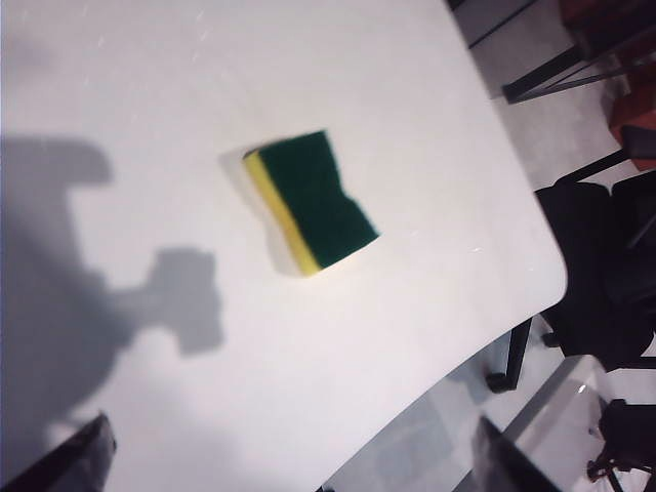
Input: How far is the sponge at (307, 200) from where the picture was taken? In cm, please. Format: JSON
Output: {"estimate_cm": 36.3}
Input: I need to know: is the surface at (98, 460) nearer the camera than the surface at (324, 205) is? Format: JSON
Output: {"estimate": true}
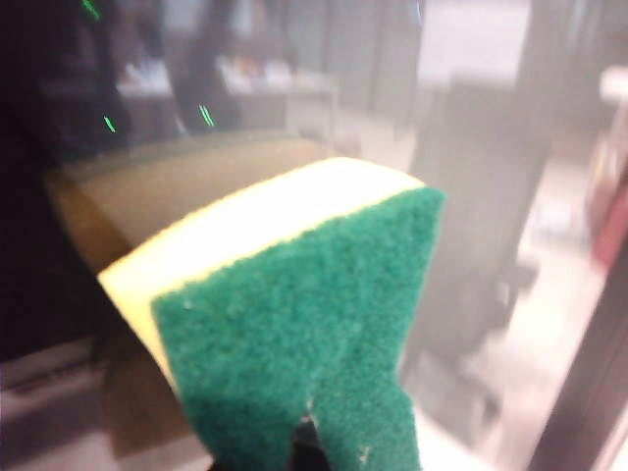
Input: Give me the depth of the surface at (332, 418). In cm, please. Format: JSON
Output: {"estimate_cm": 9.5}
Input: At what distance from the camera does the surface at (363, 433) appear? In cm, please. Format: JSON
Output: {"estimate_cm": 10.2}
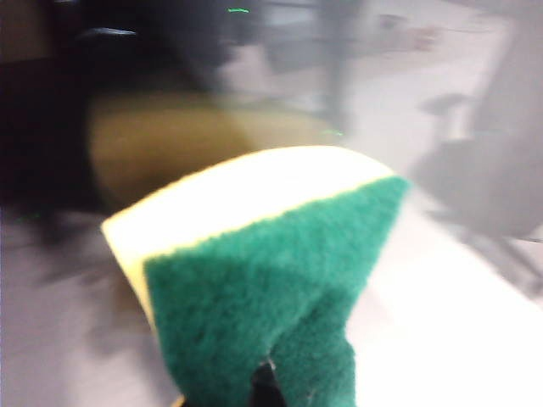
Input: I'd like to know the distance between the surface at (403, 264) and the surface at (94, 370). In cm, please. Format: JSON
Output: {"estimate_cm": 55.7}
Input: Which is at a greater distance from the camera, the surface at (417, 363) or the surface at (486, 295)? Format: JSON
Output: {"estimate": "surface at (486, 295)"}
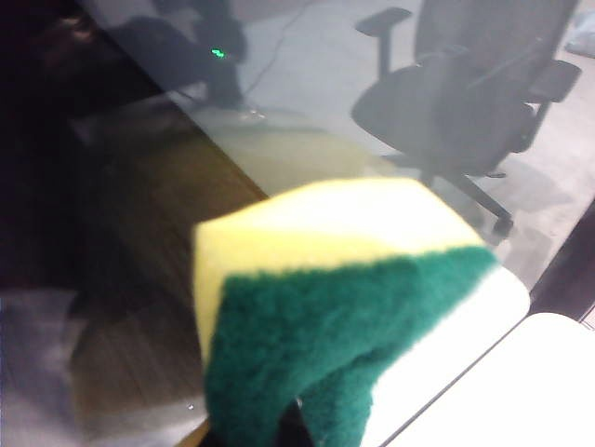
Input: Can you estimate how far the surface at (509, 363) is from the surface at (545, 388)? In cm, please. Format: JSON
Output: {"estimate_cm": 4.2}
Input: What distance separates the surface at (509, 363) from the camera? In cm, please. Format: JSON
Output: {"estimate_cm": 47.9}
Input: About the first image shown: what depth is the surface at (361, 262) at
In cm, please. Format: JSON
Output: {"estimate_cm": 40.7}
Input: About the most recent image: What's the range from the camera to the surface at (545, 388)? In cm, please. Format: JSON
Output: {"estimate_cm": 45.9}
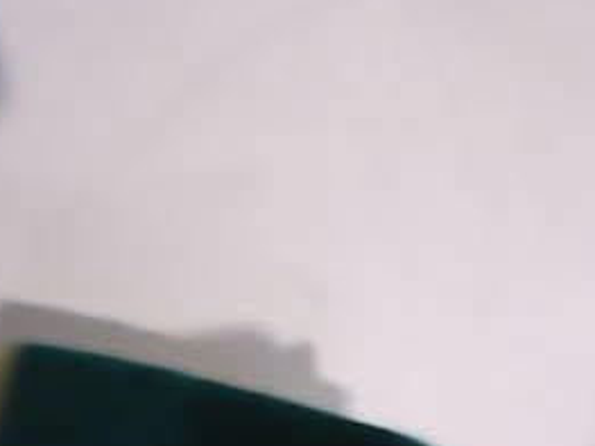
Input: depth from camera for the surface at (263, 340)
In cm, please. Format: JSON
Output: {"estimate_cm": 19.0}
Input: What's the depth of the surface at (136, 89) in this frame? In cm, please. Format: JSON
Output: {"estimate_cm": 19.0}
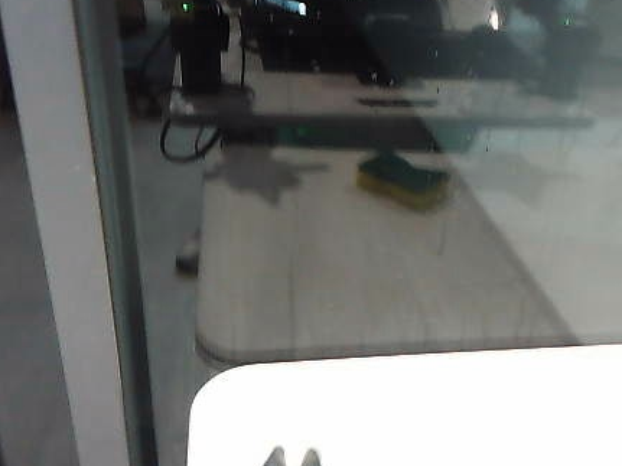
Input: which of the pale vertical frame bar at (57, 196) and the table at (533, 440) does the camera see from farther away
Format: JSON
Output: {"estimate": "table"}
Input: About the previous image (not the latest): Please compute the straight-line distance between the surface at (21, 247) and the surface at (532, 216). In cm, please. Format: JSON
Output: {"estimate_cm": 11.6}
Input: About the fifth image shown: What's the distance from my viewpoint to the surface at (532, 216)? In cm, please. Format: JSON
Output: {"estimate_cm": 23.3}
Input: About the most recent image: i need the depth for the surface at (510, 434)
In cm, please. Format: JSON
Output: {"estimate_cm": 48.3}
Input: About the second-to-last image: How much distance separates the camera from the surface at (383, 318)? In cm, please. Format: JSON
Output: {"estimate_cm": 20.5}
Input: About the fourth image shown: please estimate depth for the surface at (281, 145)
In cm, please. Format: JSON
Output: {"estimate_cm": 74.8}
